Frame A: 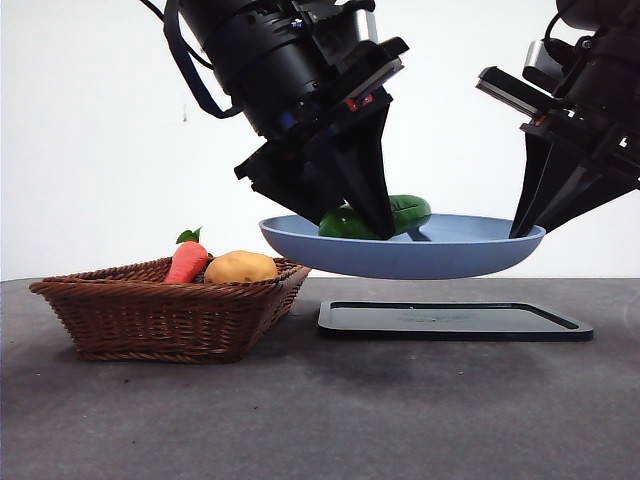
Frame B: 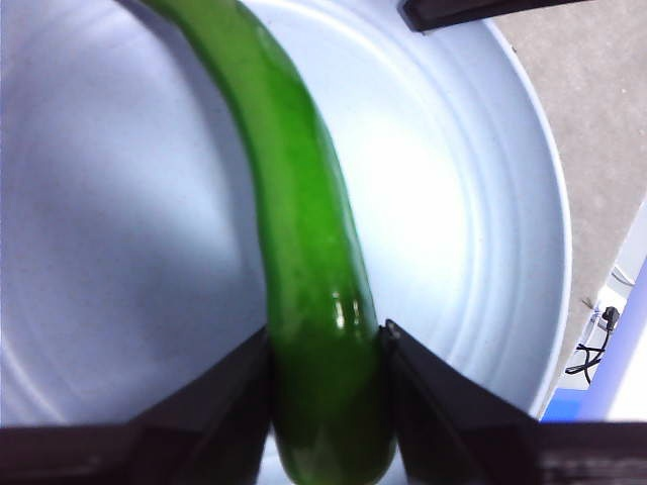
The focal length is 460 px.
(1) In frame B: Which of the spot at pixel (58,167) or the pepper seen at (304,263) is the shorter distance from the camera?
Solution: The pepper seen at (304,263)
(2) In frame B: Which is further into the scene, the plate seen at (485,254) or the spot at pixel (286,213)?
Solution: The plate seen at (485,254)
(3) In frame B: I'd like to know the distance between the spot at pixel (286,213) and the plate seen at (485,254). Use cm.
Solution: 12.6 cm
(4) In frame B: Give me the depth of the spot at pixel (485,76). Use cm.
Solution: 22.6 cm
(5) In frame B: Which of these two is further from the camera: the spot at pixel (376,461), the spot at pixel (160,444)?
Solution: The spot at pixel (376,461)
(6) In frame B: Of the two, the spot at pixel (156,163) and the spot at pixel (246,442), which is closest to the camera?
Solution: The spot at pixel (246,442)
